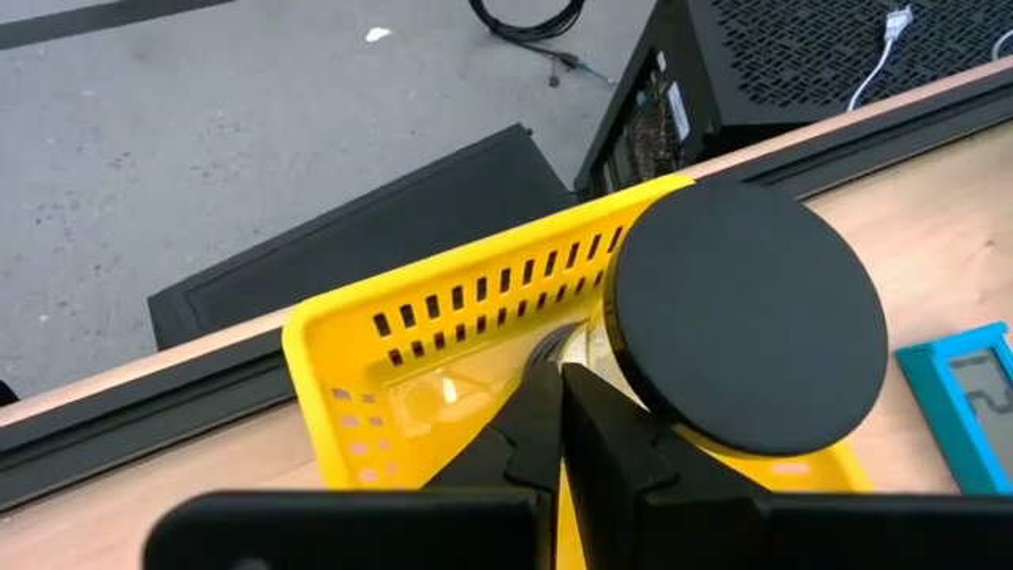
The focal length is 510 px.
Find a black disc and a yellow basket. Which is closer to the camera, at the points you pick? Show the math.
Black disc: at (744, 323), depth ≈ 8.0 cm
Yellow basket: at (459, 301), depth ≈ 14.3 cm
Comparison: 8.0 < 14.3
Closer to the camera: black disc
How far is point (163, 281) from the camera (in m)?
0.91
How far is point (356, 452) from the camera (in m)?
0.11
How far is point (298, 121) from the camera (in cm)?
104.0
